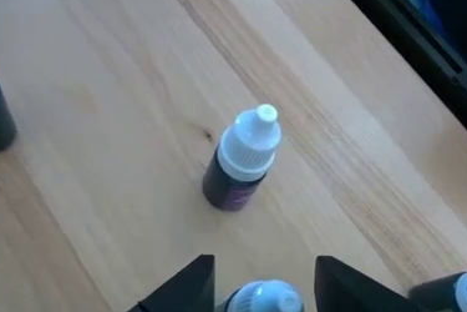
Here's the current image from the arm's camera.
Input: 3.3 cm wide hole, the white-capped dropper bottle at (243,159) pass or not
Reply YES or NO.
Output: YES
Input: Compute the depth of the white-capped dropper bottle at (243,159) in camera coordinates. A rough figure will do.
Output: 12 cm
